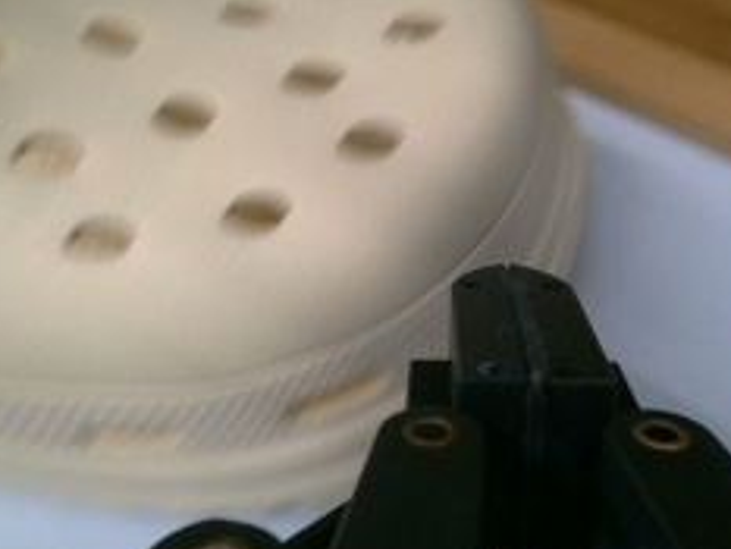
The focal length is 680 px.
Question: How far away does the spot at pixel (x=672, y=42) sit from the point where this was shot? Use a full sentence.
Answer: From the lens, the spot at pixel (x=672, y=42) is about 18.4 centimeters away.

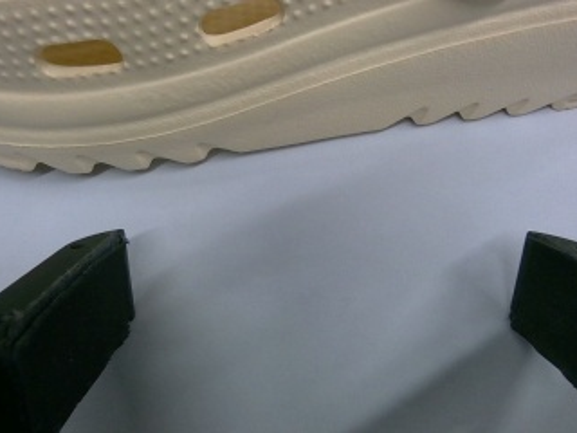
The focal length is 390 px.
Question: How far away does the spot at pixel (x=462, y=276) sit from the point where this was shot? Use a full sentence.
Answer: From the lens, the spot at pixel (x=462, y=276) is about 11.8 centimeters away.

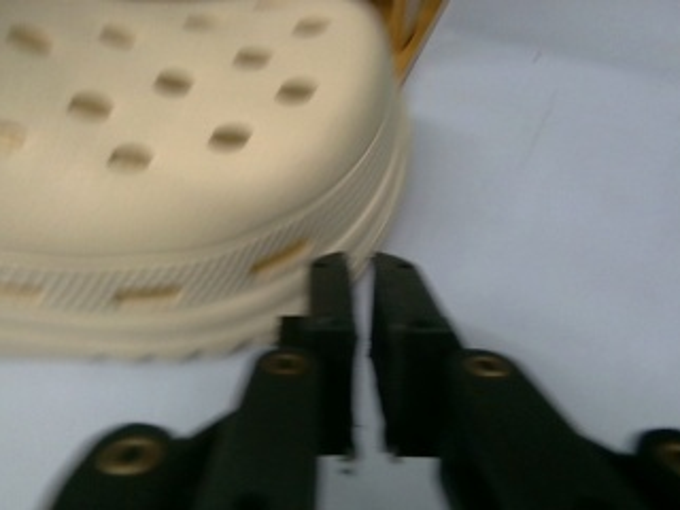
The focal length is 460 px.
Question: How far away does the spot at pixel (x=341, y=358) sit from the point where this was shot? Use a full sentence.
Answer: From the lens, the spot at pixel (x=341, y=358) is about 7.6 centimeters away.

